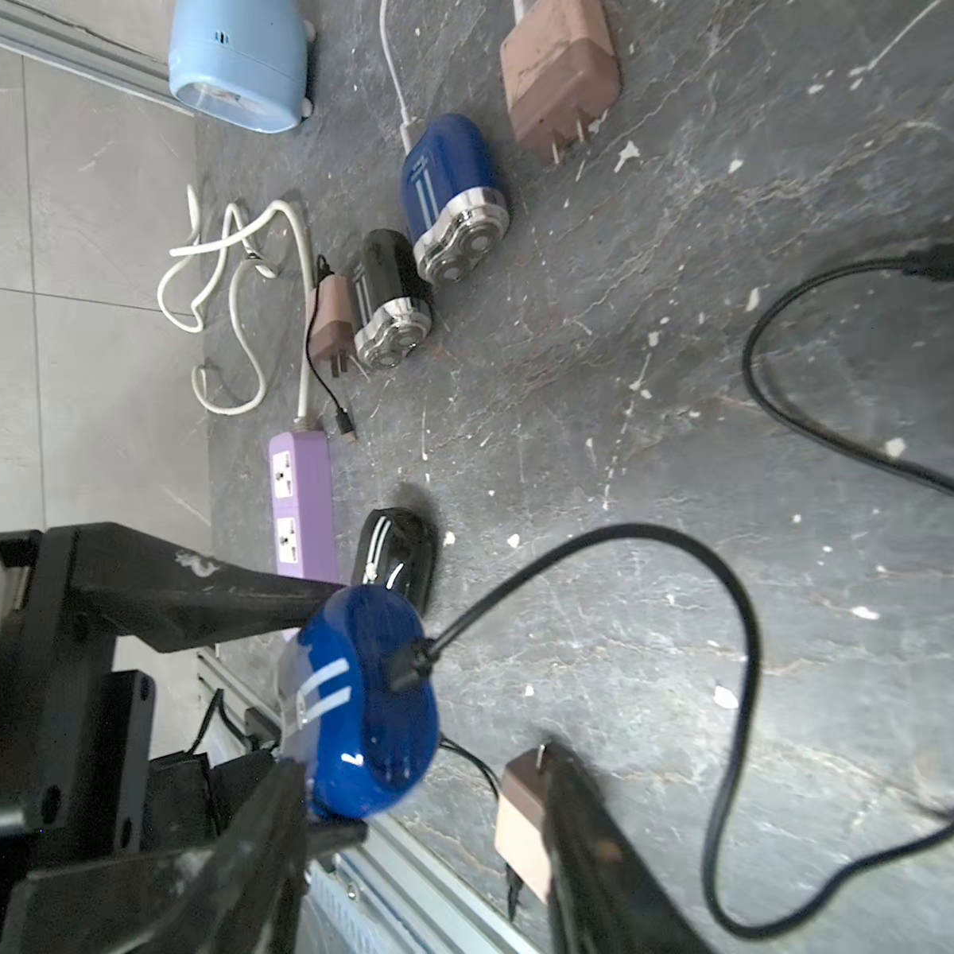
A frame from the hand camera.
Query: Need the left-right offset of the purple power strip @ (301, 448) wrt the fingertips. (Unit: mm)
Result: Left: 105 mm
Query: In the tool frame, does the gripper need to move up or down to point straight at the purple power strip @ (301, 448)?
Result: Down
